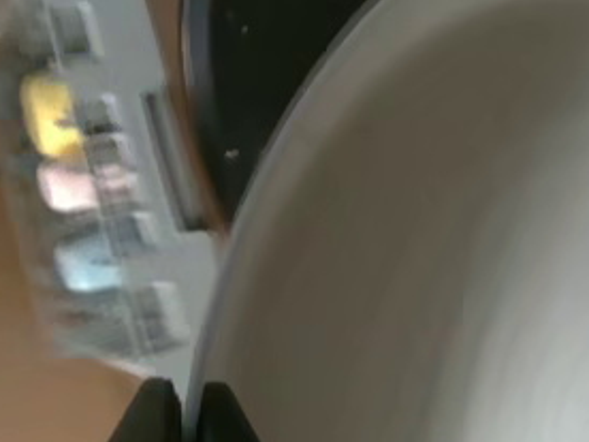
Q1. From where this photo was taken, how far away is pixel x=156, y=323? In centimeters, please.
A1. 66.0

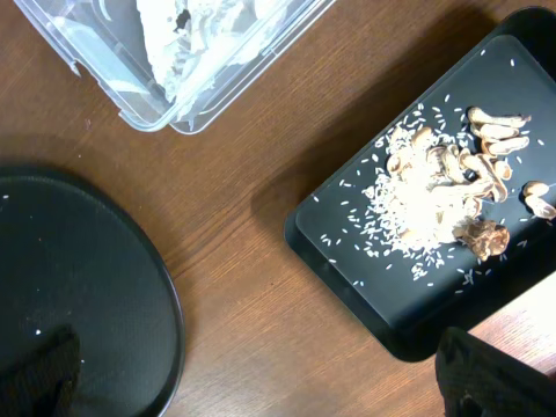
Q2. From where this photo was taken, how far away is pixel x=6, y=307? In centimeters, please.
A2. 43.2

